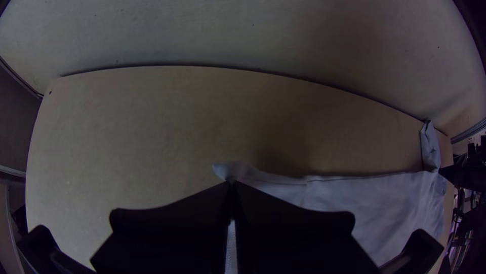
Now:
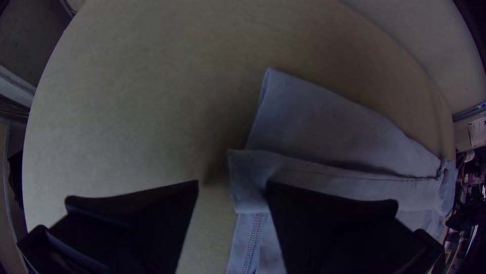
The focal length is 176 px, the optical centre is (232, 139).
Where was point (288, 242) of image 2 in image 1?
on the gripper
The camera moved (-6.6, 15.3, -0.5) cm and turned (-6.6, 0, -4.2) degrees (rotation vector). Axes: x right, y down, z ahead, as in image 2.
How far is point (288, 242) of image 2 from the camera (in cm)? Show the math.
In image 1: it moves with the camera, so can't triangulate
Depth ≈ 7.1 cm
